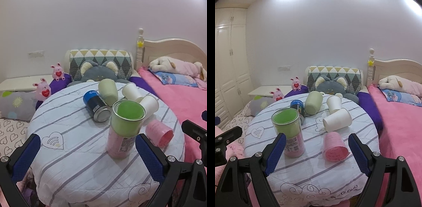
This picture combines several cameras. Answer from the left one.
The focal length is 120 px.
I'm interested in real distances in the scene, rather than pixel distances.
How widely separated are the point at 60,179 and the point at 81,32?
1.331 m

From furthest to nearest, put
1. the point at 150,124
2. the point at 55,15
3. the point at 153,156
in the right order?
the point at 55,15 > the point at 150,124 > the point at 153,156

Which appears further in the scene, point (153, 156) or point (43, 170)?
point (43, 170)

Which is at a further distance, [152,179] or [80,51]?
[80,51]

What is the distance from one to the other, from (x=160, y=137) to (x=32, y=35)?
1.576 meters

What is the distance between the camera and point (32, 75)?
1.352 metres

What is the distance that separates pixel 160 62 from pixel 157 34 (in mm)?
363

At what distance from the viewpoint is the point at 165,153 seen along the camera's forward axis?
0.873 feet

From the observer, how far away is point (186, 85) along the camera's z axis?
105.0 centimetres

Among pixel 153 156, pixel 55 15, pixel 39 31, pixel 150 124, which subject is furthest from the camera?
pixel 39 31

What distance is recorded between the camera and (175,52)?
1225 millimetres

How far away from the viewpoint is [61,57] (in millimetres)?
1262

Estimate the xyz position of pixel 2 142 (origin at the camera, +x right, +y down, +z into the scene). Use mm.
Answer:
(-814, 337, 634)

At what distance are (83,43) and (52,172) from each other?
1.297 metres

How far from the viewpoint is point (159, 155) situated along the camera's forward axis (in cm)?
7.8

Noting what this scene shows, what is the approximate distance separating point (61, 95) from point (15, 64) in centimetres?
137.5

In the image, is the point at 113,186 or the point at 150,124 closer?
the point at 113,186

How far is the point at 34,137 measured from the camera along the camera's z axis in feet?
0.289

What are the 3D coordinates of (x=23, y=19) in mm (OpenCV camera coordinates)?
(-955, -1066, 874)

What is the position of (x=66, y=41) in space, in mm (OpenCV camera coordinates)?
(-409, -731, 1149)

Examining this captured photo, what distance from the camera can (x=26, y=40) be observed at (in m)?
1.060

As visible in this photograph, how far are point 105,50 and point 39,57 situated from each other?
843 mm

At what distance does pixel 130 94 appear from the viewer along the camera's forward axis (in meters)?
0.447
